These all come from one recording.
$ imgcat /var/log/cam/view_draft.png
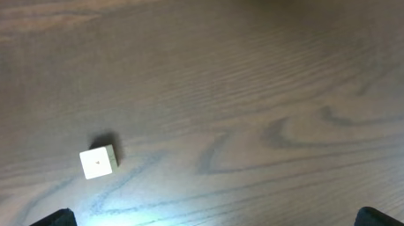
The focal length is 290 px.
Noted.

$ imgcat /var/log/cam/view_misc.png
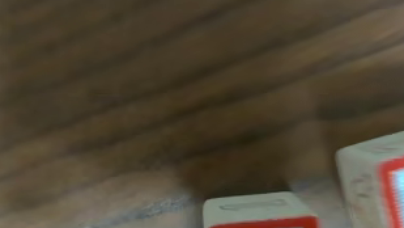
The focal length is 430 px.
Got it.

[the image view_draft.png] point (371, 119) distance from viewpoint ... 36.3 centimeters
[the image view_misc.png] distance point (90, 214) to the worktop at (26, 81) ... 4.7 centimeters
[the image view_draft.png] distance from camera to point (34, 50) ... 35.0 centimeters
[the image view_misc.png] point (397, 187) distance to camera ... 10.7 centimeters
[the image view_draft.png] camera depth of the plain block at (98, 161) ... 32.0 centimeters
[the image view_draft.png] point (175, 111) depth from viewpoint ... 35.4 centimeters
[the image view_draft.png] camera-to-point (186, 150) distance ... 35.4 centimeters
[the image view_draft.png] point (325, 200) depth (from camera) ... 35.9 centimeters
